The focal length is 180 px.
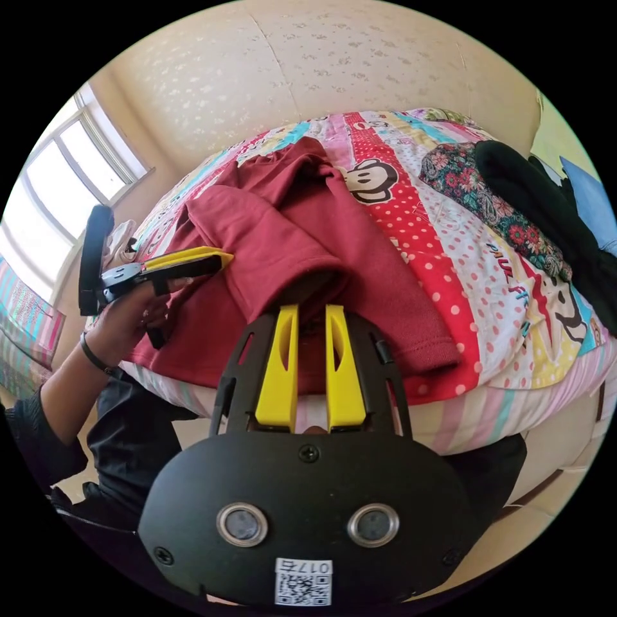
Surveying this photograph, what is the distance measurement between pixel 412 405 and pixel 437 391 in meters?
0.02

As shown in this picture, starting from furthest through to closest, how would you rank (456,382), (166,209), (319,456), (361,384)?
(166,209), (456,382), (361,384), (319,456)

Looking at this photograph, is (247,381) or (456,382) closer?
(247,381)

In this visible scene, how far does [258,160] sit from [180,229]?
353 mm

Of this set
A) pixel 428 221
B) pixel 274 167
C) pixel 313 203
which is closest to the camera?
pixel 428 221

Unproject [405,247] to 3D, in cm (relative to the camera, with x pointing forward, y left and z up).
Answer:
(18.4, -11.3, 7.9)

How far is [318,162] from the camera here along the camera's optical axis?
30.8 cm

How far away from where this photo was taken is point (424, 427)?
12.0 cm

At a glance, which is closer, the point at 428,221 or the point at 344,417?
the point at 344,417

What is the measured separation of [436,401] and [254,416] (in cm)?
12.9

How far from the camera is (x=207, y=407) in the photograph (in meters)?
0.18

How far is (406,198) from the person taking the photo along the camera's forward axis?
0.783ft

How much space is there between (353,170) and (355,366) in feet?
1.46

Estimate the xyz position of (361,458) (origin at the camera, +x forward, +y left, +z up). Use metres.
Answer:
(0.042, -0.016, -0.042)

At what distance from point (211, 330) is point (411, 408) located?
213mm

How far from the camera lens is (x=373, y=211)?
0.804 feet

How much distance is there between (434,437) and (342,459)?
0.15 meters

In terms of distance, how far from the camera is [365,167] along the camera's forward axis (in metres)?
0.32

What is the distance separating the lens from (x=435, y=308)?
5.10 inches

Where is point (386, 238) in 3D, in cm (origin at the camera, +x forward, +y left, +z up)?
(17.4, -8.4, 8.4)

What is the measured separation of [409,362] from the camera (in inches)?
4.56

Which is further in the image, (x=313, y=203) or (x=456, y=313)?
(x=313, y=203)

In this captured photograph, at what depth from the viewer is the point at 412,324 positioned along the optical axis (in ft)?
0.42
